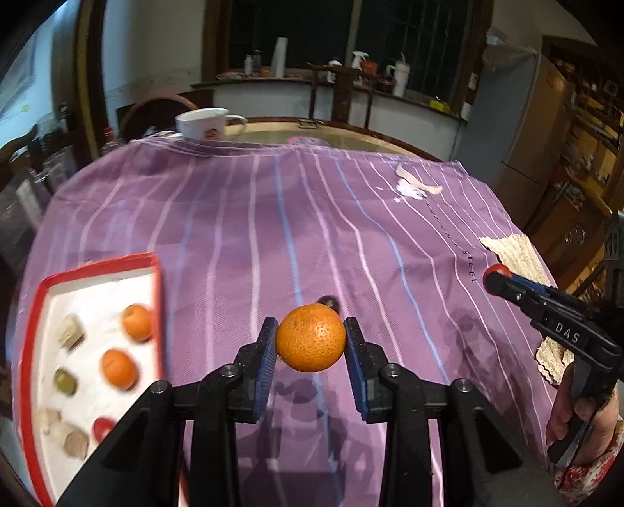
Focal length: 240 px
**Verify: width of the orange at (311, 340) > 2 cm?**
yes

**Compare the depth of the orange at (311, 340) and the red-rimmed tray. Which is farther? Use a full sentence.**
Looking at the orange at (311, 340) and the red-rimmed tray, the one further back is the red-rimmed tray.

